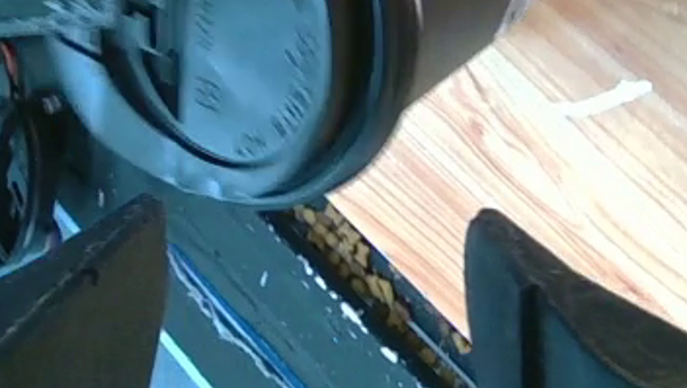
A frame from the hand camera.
> Give me the depth of the spot at pixel (149, 297). (Unit: cm)
around 13.7 cm
> Could you tell me how far apart the spot at pixel (559, 26) and the spot at pixel (100, 258) really are? (Unit: cm)
around 17.3 cm
> depth from camera for the spot at pixel (4, 139)
(Unit: cm)
around 47.1 cm
> Which is nearest the camera out of the spot at pixel (291, 174) and the spot at pixel (166, 312)?
the spot at pixel (291, 174)
> If I'm looking through this camera, how far away is the spot at pixel (422, 155)? (Unit: cm)
around 29.7 cm
